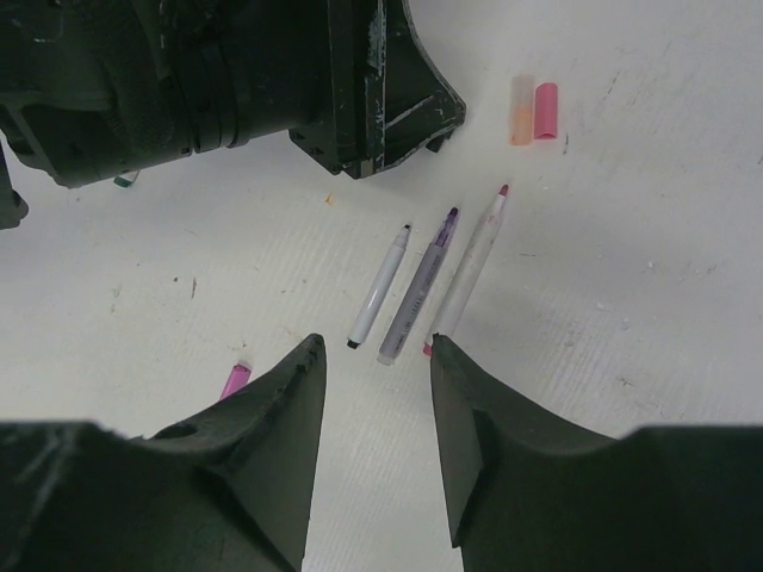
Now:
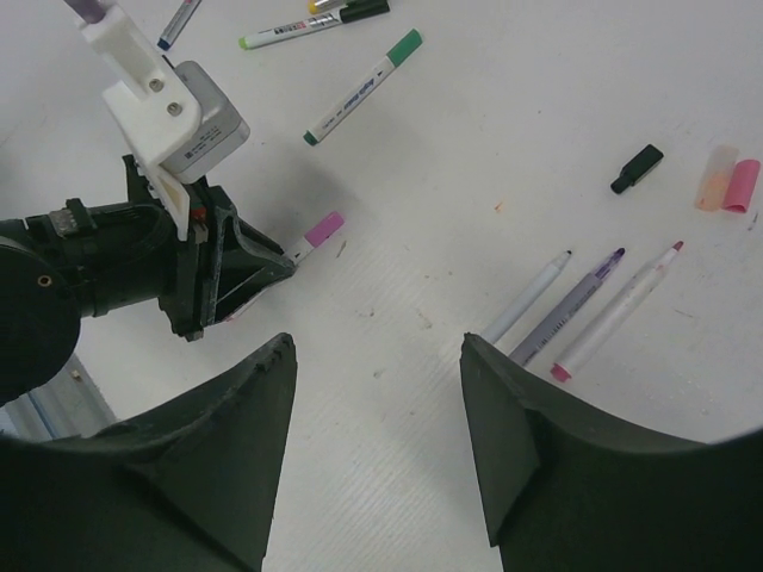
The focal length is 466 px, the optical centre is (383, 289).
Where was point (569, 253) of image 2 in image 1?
[407, 227]
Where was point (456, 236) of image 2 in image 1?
[297, 242]
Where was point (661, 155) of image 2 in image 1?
[462, 102]
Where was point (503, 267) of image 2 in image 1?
[351, 260]
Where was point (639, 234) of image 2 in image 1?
[466, 188]
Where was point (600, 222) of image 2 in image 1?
[428, 186]
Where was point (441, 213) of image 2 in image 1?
[277, 223]
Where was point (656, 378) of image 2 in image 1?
[518, 326]
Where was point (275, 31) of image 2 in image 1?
hidden
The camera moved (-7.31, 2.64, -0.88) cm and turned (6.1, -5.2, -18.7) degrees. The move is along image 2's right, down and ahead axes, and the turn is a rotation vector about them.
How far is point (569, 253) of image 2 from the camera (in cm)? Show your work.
In image 1: (407, 227)
Lens distortion: small
Without the rotation = (407, 227) rotated by (-6.1, 5.2, 18.7) degrees = (459, 294)
Disparity in x = 459 - 569 = -110 px
Pixels from centre = 459 - 383 = 76 px
Depth = (focal length * move right - pixels from centre * move ahead) / disparity = (466 * (-7.31) - 76 * (-0.88)) / (-110) = (-3406.46 - (-66.88)) / (-110) = -3339.58 / (-110) = 30.4 cm
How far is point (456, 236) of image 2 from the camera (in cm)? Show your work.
In image 1: (297, 242)
Lens distortion: small
Without the rotation = (297, 242) rotated by (-6.1, 5.2, 18.7) degrees = (351, 273)
Disparity in x = 351 - 456 = -105 px
Pixels from centre = 351 - 383 = -32 px
Depth = (focal length * move right - pixels from centre * move ahead) / disparity = (466 * (-7.31) - (-32) * (-0.88)) / (-105) = (-3406.46 - 28.16) / (-105) = -3434.62 / (-105) = 32.7 cm
